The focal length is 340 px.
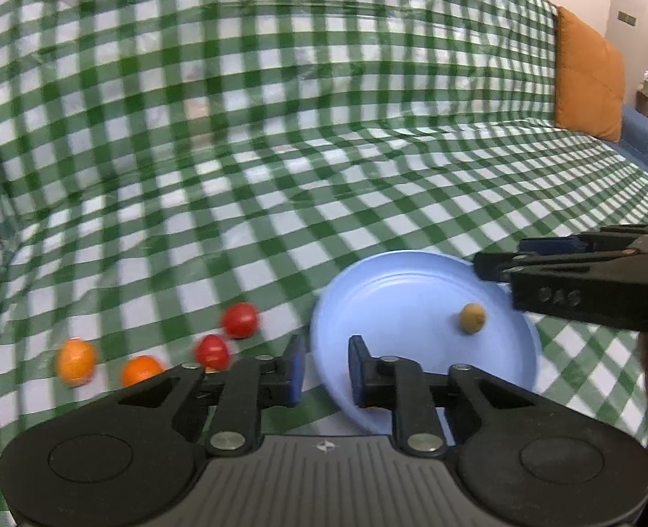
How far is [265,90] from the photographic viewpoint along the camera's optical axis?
47.6 cm

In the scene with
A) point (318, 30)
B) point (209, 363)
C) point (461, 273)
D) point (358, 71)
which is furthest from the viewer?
point (358, 71)

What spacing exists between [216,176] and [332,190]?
0.167 m

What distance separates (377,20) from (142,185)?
0.493 m

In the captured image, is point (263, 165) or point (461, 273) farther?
point (263, 165)

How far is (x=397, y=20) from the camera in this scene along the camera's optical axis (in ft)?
1.638

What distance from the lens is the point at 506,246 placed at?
0.395m

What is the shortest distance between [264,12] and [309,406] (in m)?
0.529

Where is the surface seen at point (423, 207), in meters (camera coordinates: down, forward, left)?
(-0.074, 0.429, -0.132)

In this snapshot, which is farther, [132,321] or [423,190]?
[423,190]

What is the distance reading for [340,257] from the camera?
355mm

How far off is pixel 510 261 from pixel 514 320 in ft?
0.420

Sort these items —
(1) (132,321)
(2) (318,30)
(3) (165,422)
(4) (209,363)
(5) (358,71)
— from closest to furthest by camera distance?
(3) (165,422) < (4) (209,363) < (1) (132,321) < (2) (318,30) < (5) (358,71)

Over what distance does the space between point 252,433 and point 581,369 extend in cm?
34.3

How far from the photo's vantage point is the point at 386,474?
51mm

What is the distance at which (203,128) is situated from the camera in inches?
18.19

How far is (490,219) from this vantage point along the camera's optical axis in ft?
1.405

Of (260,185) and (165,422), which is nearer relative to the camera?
(165,422)

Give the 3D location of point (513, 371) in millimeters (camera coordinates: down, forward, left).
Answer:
(96, 252, -168)

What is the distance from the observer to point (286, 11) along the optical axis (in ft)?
1.382

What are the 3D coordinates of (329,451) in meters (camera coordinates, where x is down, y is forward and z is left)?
(0.036, 0.058, -0.001)

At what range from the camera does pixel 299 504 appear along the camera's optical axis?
0.145 feet

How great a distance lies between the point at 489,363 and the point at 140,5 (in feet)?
2.017
